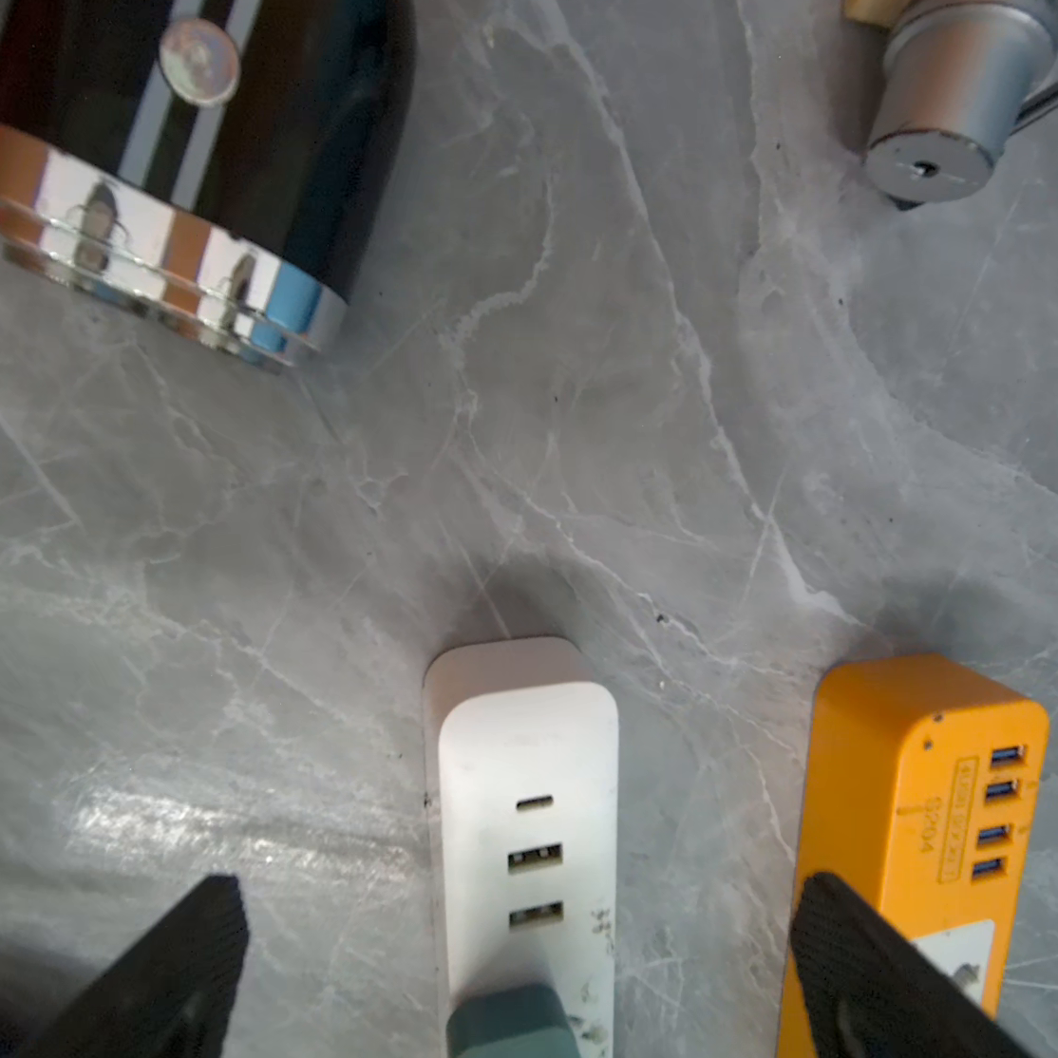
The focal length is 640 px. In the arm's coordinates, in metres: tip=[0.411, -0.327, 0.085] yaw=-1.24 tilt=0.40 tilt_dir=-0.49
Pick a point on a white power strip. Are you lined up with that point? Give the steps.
White power strip: pixel (522, 726)
Where the gripper would land: (468, 768)
Gap right in the image ≈ 0.012 m
Gap up in the image ≈ 0.007 m
Image right, in the arm's axes = (cos(yaw), sin(yaw)) = (cos(-1.24), sin(-1.24)) = (0.325, -0.946)
Image up, in the arm's axes = (-sin(yaw), cos(yaw)) = (0.946, 0.325)
Move = gap right × image right + gap up × image up = 0.012 × (0.325, -0.946) + 0.007 × (0.946, 0.325) = (0.011, -0.009) m
Goal = tip + move = (0.411, -0.327) + (0.011, -0.009) = (0.422, -0.336) m
Length of the move = √(0.011² + (-0.009)²) = 0.014 m
Lined up (within 0.02 m)? 0.014 < 0.02, so yes
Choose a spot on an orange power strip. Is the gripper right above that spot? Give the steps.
Orange power strip: pixel (928, 741)
Where the gripper would land: (468, 768)
Gap right in the image ≈ 0.115 m
Gap up in the image ≈ -0.008 m (measured in the arm's xy plane; from this camera angle, the point appears above the landing spot)
Image right, in the arm's axes = (cos(yaw), sin(yaw)) = (cos(-1.24), sin(-1.24)) = (0.325, -0.946)
Image up, in the arm's axes = (-sin(yaw), cos(yaw)) = (0.946, 0.325)
Move = gap right × image right + gap up × image up = 0.115 × (0.325, -0.946) + (-0.008) × (0.946, 0.325) = (0.030, -0.111) m
Goal = tip + move = (0.411, -0.327) + (0.030, -0.111) = (0.441, -0.438) m
Length of the move = √(0.030² + (-0.111)²) = 0.115 m
Lined up (within 0.02 m)? 0.115 ≥ 0.02, so no
